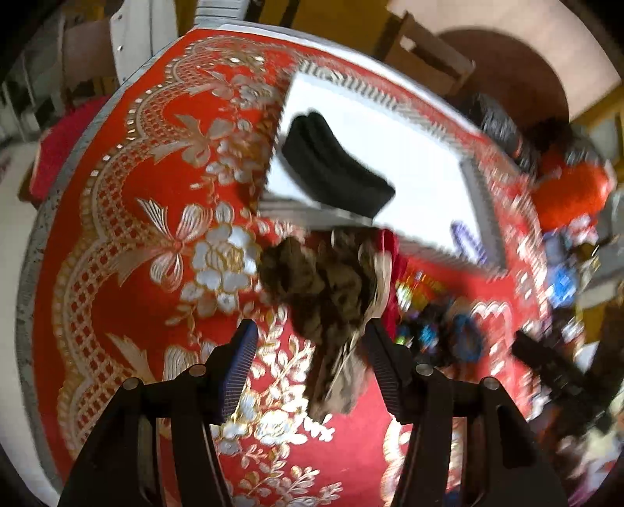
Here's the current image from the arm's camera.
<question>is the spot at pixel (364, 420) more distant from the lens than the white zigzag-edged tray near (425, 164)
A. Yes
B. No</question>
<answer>B</answer>
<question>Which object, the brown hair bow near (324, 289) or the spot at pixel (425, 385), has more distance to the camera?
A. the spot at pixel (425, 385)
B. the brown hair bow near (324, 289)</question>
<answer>B</answer>
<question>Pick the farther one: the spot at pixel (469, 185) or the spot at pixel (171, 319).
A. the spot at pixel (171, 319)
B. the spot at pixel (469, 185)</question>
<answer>B</answer>
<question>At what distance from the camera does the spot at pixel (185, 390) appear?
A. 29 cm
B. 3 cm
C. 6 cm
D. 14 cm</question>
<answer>C</answer>
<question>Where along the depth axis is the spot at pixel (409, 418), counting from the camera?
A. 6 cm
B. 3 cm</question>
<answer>A</answer>
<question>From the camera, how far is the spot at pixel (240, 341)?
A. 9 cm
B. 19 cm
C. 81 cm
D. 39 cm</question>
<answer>A</answer>
